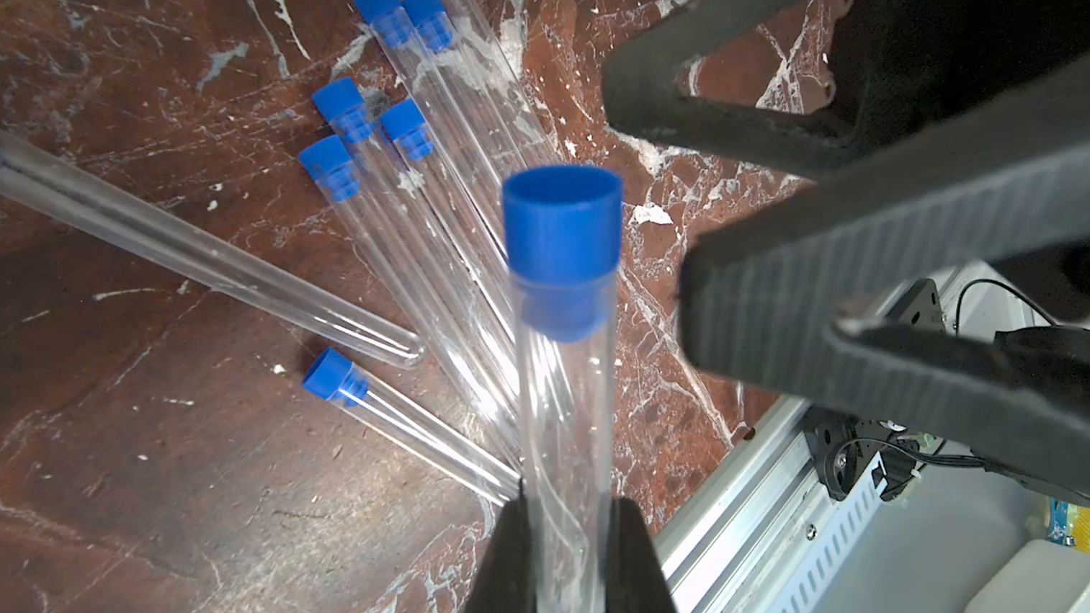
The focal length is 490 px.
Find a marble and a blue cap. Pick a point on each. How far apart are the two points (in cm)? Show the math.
Marble: pixel (150, 518), depth ≈ 15.9 cm
Blue cap: pixel (333, 380), depth ≈ 17.6 cm
Difference in the image plane ≈ 6.4 cm
Depth difference = 17.6 - 15.9 = 1.7 cm
Total distance = √(difference in the image plane² + depth difference²) = √(6.4² + 1.7²) = 6.6 cm
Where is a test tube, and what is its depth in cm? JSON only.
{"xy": [45, 179], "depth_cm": 14.2}
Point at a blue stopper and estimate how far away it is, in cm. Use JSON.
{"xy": [405, 124], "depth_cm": 19.0}
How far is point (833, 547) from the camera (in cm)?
35.8
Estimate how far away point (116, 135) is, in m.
0.155
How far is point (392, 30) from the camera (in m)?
0.188
